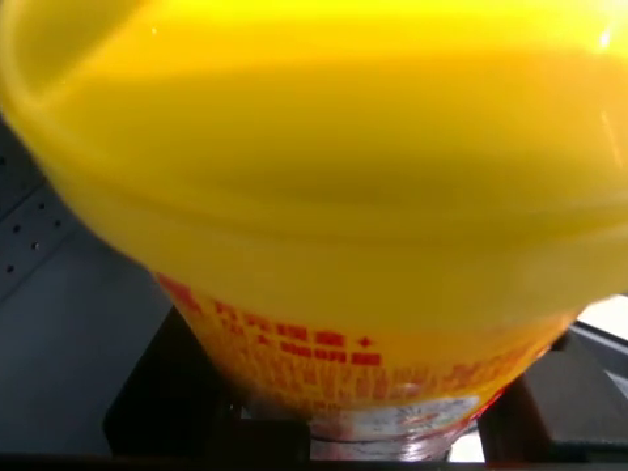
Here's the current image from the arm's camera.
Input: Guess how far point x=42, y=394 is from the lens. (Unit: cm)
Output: 29.0cm
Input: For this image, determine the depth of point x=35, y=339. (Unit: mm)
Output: 313mm
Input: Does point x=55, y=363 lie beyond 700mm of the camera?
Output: No
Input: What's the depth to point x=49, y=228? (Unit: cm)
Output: 35.1cm
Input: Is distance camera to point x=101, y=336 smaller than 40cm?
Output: Yes
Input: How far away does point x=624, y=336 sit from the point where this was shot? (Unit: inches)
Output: 15.9in
